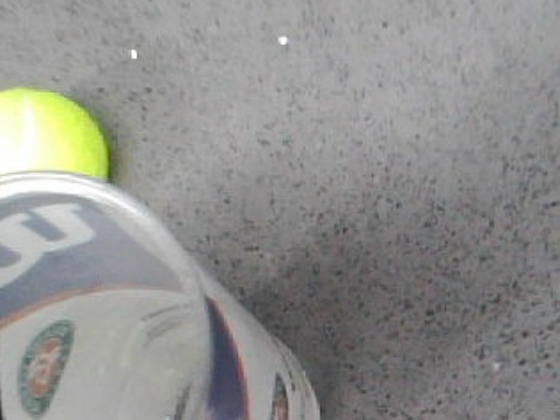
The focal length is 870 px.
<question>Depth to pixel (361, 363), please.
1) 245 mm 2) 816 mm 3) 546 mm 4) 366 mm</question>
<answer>4)</answer>
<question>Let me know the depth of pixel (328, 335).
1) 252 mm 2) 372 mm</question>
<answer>2)</answer>
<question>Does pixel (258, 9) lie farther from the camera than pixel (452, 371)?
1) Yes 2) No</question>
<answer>1)</answer>
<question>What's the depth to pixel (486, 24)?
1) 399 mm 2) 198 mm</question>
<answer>1)</answer>
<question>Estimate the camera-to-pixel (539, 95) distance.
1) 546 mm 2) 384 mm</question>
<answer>2)</answer>
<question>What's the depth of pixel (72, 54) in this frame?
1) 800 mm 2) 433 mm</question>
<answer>2)</answer>
